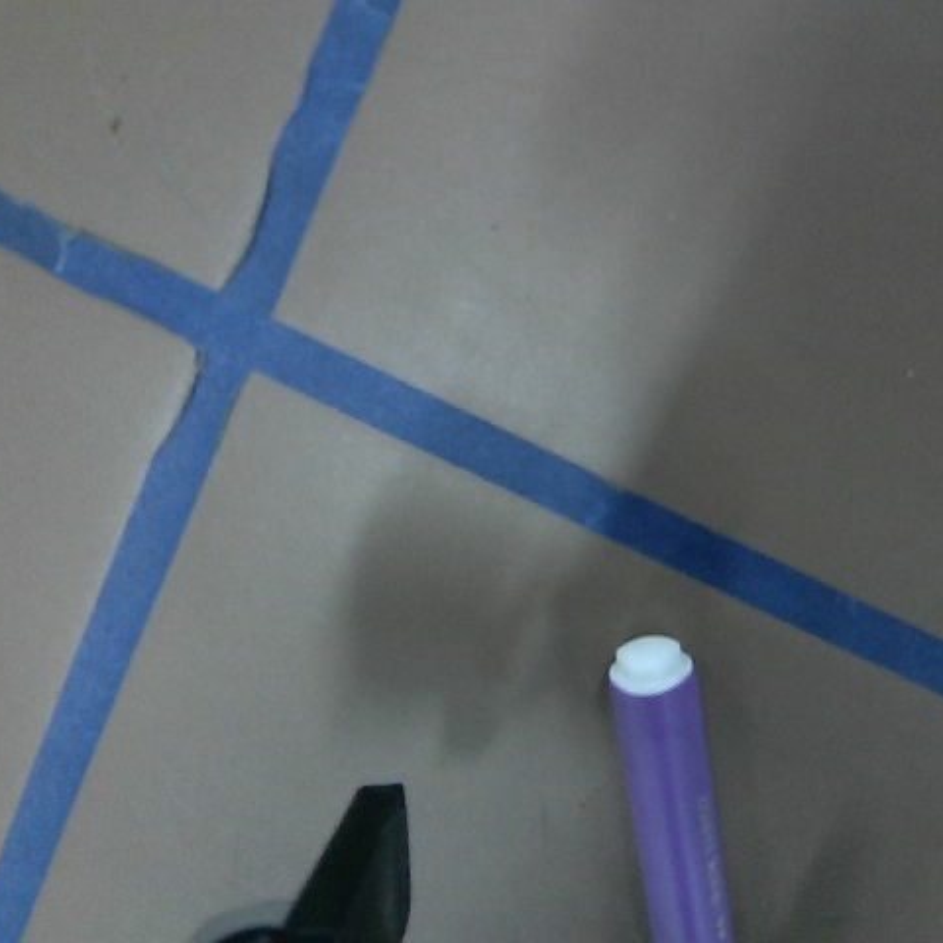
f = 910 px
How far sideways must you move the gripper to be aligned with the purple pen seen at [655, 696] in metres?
left 0.004
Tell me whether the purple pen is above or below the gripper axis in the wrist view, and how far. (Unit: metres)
up 0.020
